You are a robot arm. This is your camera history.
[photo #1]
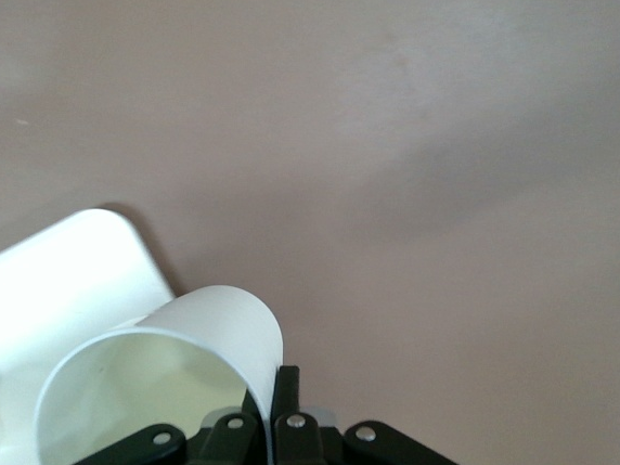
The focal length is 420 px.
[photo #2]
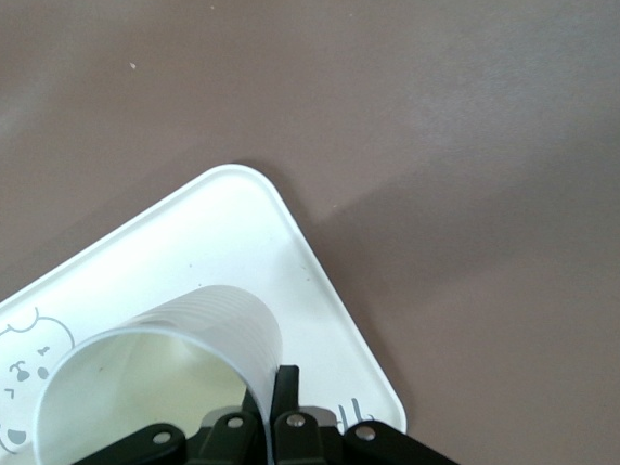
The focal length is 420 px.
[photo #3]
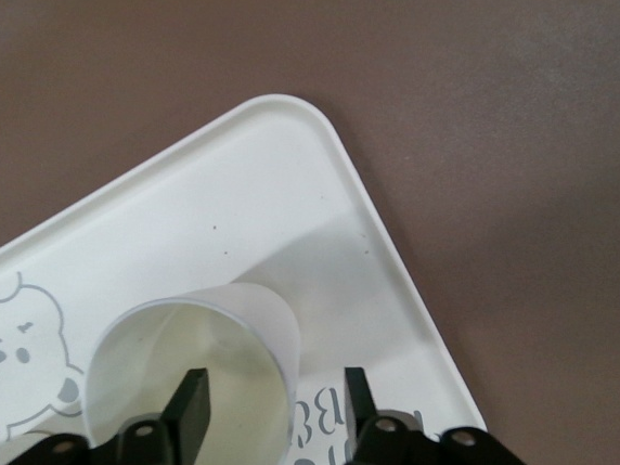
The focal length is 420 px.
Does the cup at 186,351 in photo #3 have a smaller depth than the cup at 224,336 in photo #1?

No.

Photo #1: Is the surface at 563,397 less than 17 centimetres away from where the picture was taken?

No.

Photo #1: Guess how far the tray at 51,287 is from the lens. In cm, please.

37.3 centimetres.

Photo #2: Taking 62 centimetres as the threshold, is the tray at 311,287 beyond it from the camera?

No.

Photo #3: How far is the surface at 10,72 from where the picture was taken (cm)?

23.6 centimetres.

